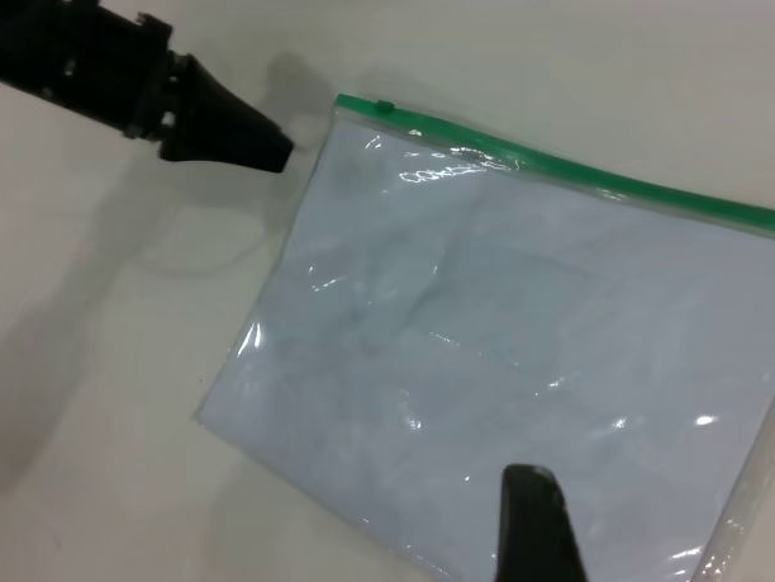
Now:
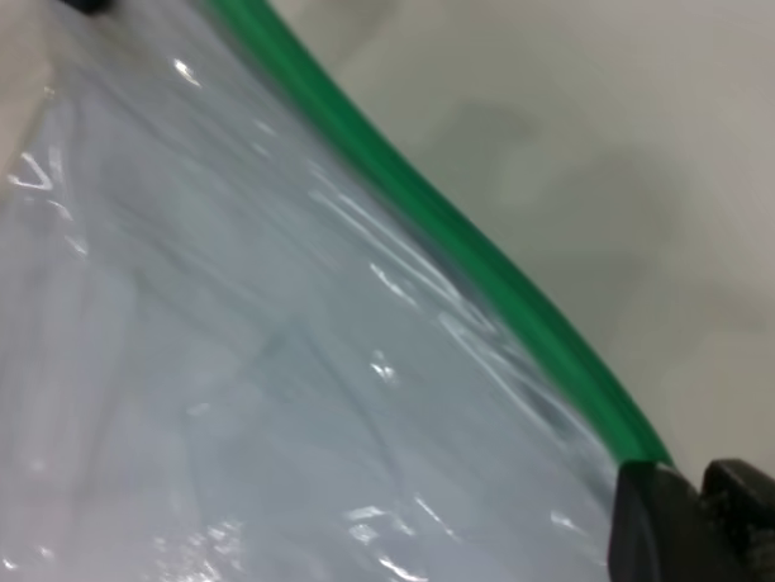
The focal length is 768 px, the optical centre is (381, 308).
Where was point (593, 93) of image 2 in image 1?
[511, 74]
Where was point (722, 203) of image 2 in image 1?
[590, 97]
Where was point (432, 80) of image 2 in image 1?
[428, 102]
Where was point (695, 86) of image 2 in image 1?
[557, 52]
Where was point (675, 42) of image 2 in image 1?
[540, 36]
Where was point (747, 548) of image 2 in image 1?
on the gripper
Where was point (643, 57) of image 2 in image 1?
[528, 49]
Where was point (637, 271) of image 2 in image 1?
[565, 141]
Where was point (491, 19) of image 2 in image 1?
[445, 61]
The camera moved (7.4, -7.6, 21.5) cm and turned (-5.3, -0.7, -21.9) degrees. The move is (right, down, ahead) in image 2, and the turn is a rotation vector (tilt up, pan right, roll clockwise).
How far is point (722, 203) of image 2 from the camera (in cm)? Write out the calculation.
In image 1: (590, 97)
Lens distortion: small
Corrected for the turn = (590, 97) rotated by (5.3, 0.7, 21.9) degrees = (684, 118)
Parallax in y = 118 - 203 = -85 px
Pixels from centre = 118 - 308 = -190 px
Depth = (focal length * move down - pixels from centre * move ahead) / parallax = (768 * (-7.6) - (-190) * 21.5) / (-85) = (-5836.8 - (-4085)) / (-85) = -1751.8 / (-85) = 20.6 cm
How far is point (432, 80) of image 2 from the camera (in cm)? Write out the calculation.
In image 1: (428, 102)
Lens distortion: small
Corrected for the turn = (428, 102) rotated by (5.3, 0.7, 21.9) degrees = (528, 61)
Parallax in x = 528 - 432 = 96 px
Pixels from centre = 528 - 381 = 147 px
Depth = (focal length * move right - pixels from centre * move ahead) / parallax = (768 * 7.4 - 147 * 21.5) / 96 = (5683.2 - 3160.5) / 96 = 2522.7 / 96 = 26.3 cm
